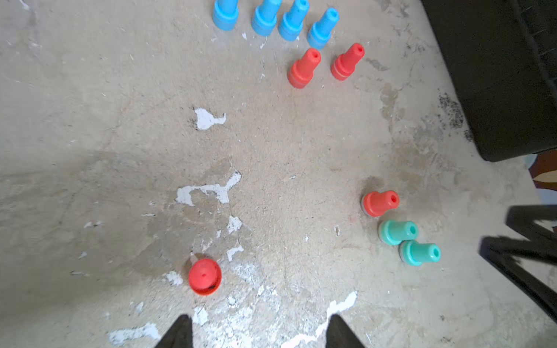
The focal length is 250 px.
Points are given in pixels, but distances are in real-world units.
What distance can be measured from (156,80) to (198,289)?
179 millimetres

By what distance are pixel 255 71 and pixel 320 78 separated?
0.282ft

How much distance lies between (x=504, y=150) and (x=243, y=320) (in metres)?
0.426

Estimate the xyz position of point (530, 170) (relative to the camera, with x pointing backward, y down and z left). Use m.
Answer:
(-0.518, -0.004, -0.486)

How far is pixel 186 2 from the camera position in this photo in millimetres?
267

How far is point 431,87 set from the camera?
0.413 m

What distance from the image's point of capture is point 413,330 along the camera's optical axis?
27.0 cm

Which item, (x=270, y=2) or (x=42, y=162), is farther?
(x=270, y=2)

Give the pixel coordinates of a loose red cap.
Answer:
(204, 276)

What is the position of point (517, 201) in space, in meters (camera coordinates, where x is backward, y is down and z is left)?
(-0.423, 0.043, -0.380)

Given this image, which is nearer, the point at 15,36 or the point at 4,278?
the point at 4,278

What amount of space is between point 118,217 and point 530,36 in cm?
50.2

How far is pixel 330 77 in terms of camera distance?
0.326m

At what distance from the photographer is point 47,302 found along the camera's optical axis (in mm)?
152

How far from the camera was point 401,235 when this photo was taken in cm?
26.3

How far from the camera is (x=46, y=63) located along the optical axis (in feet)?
0.634

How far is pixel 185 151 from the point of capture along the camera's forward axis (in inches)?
8.68

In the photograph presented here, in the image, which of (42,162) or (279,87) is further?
(279,87)

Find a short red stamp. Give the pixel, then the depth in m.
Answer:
(380, 202), 0.266 m
